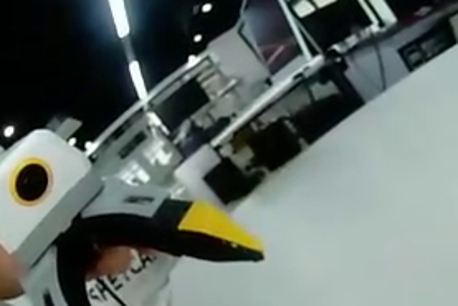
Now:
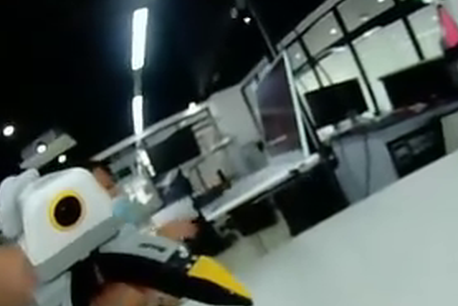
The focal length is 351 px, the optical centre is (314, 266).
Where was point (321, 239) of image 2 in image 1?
[340, 143]
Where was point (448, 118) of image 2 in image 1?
[457, 17]
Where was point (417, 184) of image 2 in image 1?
[434, 73]
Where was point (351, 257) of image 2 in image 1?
[377, 150]
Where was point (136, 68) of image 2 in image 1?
[123, 35]
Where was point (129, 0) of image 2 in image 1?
out of view
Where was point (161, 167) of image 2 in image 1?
[173, 123]
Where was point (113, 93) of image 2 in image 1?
[107, 66]
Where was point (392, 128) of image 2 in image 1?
[400, 34]
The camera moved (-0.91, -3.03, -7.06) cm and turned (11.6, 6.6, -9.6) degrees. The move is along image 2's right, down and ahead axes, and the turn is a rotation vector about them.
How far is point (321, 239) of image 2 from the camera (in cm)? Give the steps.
Same point in image 1: (340, 143)
Lens distortion: too large to triangulate
Depth ~ 58.8 cm
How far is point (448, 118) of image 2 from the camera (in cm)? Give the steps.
Same point in image 1: (457, 17)
Lens distortion: too large to triangulate
Depth ~ 191.0 cm
